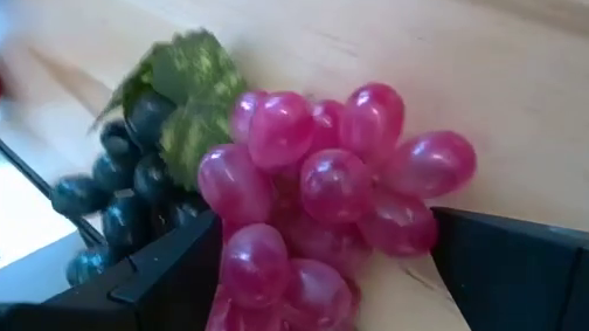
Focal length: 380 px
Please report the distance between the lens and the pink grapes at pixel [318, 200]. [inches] I'd estimate 3.7 inches.
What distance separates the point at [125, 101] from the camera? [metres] That's 0.131 metres.
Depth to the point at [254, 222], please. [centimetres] I'd estimate 10.5 centimetres.
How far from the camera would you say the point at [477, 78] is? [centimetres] Approximately 9.5 centimetres.
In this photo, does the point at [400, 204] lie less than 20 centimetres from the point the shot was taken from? yes
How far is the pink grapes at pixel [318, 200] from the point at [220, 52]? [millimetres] That's roughly 66 millimetres.
